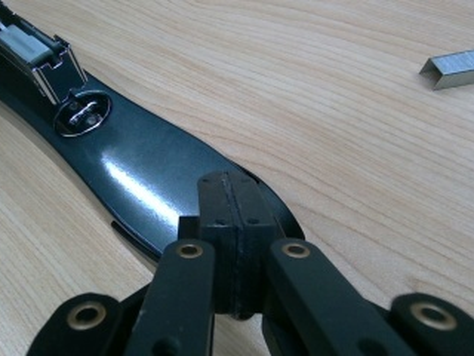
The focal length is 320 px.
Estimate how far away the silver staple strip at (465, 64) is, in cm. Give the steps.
Physical span ≈ 1.4 cm
Edges: (464, 53), (469, 83)
Apparent span = √((469 - 464)² + (83 - 53)²) = 30 px
Distance = focal length × physical span / apparent span = 320 × 1.4 / 30 = 14.9 cm
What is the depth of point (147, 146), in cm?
13.7
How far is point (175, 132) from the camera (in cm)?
13.7
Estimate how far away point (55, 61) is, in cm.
12.7
